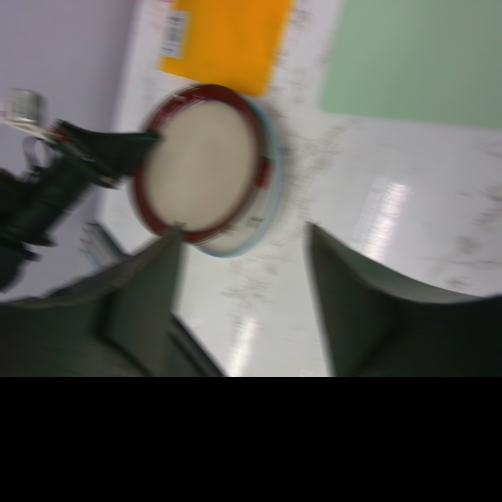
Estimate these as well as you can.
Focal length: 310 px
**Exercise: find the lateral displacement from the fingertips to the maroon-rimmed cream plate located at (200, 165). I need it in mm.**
59 mm left

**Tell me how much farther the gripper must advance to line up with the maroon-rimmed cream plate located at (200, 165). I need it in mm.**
194 mm

